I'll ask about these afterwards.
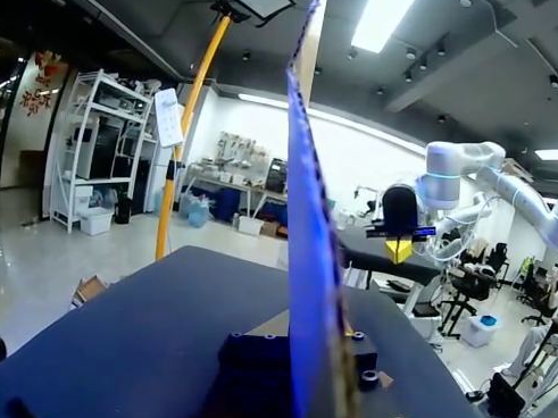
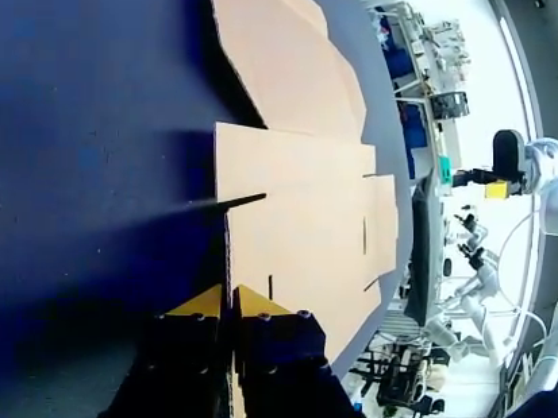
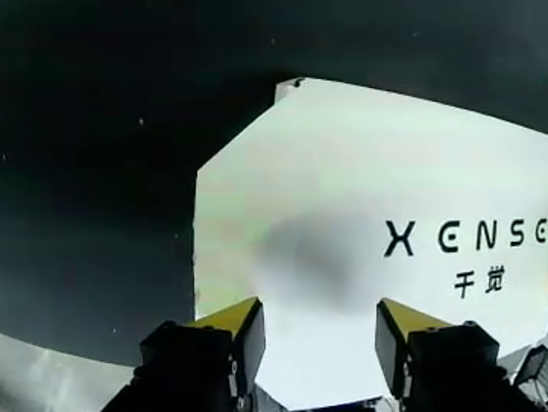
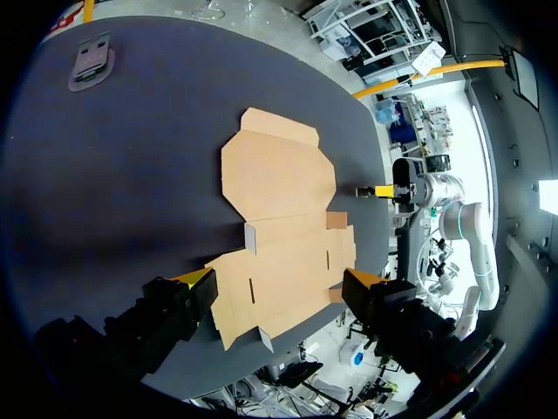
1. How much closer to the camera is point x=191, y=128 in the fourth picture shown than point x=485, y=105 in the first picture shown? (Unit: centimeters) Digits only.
237
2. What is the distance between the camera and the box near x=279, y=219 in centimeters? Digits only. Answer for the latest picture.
30
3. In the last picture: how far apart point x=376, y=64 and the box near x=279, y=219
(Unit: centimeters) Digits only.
396
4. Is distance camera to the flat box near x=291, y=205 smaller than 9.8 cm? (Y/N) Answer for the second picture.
N
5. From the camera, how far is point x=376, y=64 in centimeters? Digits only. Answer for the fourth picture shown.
244
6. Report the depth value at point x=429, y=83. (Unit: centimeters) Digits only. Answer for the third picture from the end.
360
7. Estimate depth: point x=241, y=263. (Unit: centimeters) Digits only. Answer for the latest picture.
25
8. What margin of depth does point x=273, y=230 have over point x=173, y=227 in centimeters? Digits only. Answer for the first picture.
93
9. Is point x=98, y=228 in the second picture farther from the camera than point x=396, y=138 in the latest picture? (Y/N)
N
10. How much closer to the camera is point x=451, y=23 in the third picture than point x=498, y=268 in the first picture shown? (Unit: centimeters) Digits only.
192
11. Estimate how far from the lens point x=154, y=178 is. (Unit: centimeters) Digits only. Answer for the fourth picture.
18
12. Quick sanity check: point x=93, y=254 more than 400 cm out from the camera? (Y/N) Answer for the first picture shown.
N
